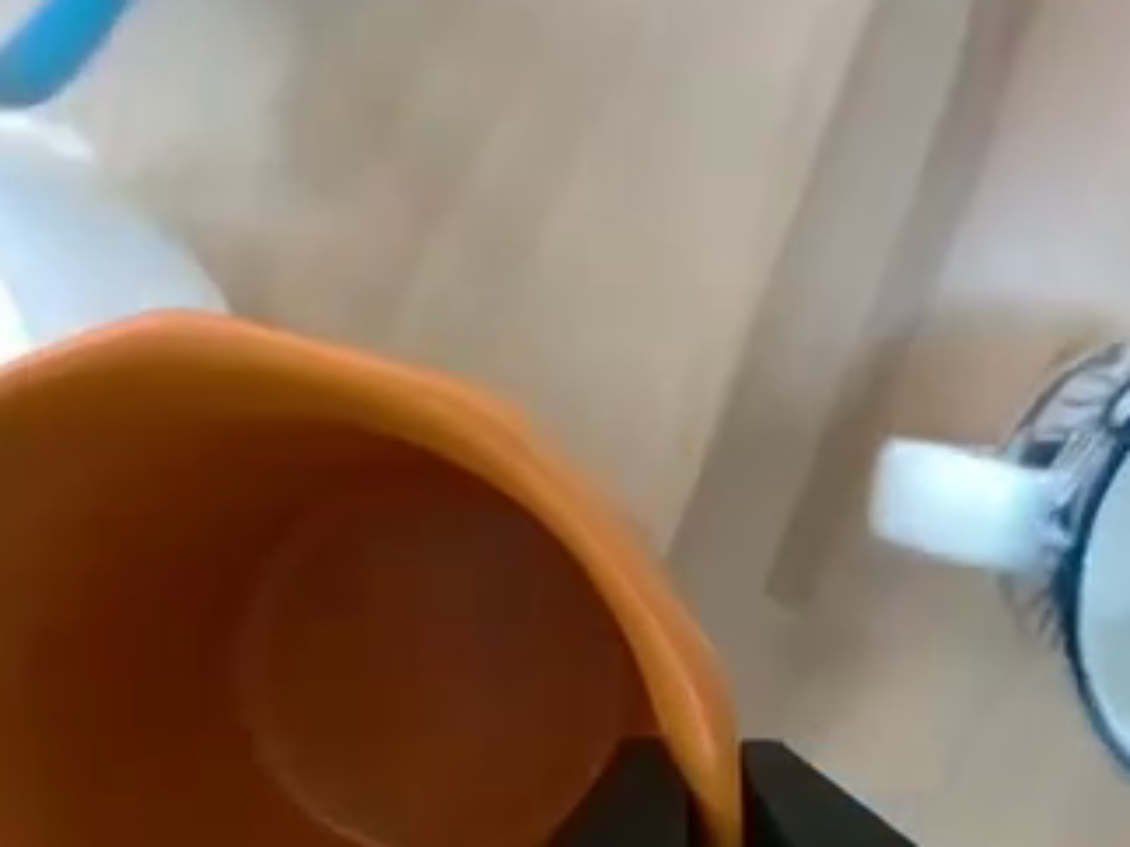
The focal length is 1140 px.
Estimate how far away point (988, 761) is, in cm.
28.7
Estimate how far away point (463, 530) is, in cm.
15.6
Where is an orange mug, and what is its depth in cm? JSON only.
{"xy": [211, 649], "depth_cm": 15.8}
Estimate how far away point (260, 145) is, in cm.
22.3
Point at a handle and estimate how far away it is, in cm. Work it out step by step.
Pixel: (963, 505)
Endpoints: (875, 484), (1055, 529)
Size in the image = sqrt((1055 - 875)**2 + (529 - 484)**2) = 186 px
Physical size ~ 2.9 cm
Depth = focal length * physical size / size in the image = 1140 * 2.9 / 186 = 17.8 cm
